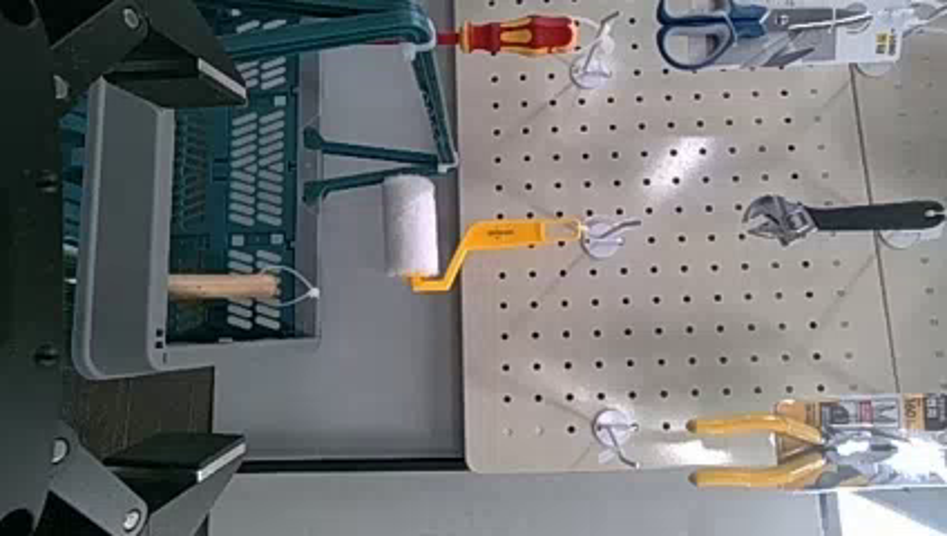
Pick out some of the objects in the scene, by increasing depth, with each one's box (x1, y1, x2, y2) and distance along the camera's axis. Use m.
- wooden handle tool: [168, 275, 279, 302], 0.323 m
- yellow pliers: [686, 413, 853, 487], 0.358 m
- white paint roller: [384, 174, 440, 277], 0.375 m
- red yellow screwdriver: [438, 16, 578, 56], 0.412 m
- beige pegboard: [456, 0, 896, 473], 0.453 m
- white hook: [581, 217, 641, 259], 0.463 m
- beige pegboard: [858, 34, 947, 393], 0.472 m
- white hook: [570, 11, 621, 89], 0.488 m

